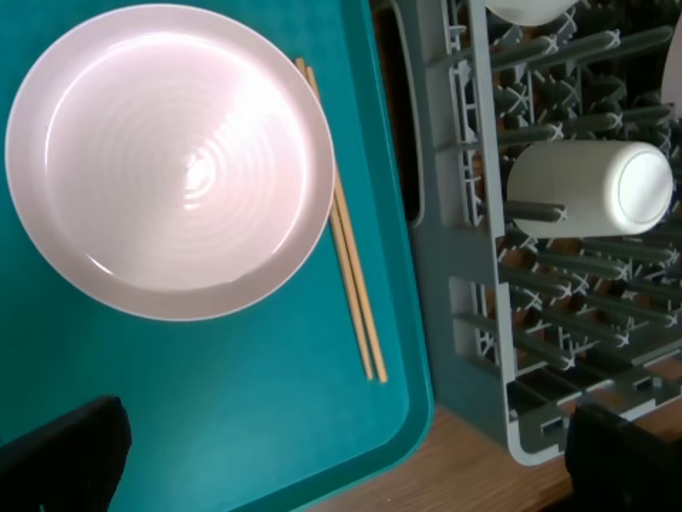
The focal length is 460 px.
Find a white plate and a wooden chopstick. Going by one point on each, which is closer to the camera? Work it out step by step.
White plate: pixel (169, 150), depth: about 28.7 cm
Wooden chopstick: pixel (345, 246), depth: about 34.0 cm
Comparison: 28.7 < 34.0
Answer: white plate
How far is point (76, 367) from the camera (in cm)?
28.9
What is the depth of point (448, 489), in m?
0.413
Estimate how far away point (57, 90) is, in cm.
25.4
